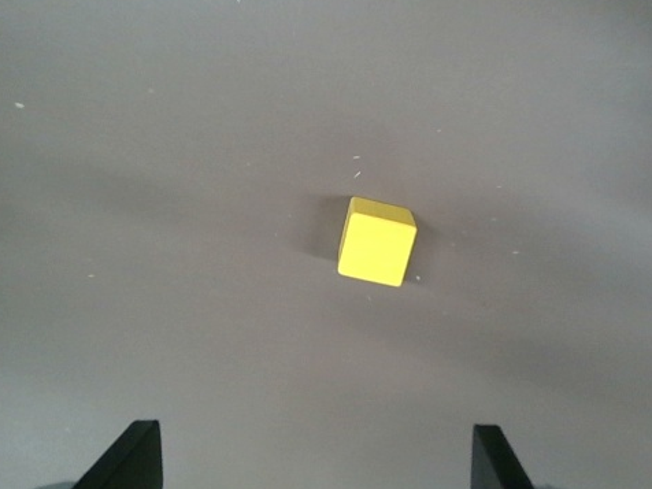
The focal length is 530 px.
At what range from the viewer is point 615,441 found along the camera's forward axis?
1.599ft

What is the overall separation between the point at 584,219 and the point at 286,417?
0.319 metres

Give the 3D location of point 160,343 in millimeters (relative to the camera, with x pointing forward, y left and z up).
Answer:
(485, 148, -89)

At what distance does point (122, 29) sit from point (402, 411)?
397 mm

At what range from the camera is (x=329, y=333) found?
470mm

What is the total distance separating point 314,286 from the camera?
456 mm

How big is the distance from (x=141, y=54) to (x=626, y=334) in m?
0.463

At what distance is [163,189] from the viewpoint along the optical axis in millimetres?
437

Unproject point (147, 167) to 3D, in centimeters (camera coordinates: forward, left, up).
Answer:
(43.2, 14.2, 6.1)

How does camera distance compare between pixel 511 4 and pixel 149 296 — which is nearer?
pixel 511 4

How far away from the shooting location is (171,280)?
0.463 metres

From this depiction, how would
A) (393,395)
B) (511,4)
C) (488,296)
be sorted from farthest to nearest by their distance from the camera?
1. (393,395)
2. (488,296)
3. (511,4)

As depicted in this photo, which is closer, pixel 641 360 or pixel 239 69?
pixel 239 69

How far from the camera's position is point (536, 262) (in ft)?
1.427

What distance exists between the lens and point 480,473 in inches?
5.46

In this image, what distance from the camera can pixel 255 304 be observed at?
18.33 inches

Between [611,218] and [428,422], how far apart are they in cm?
24.6
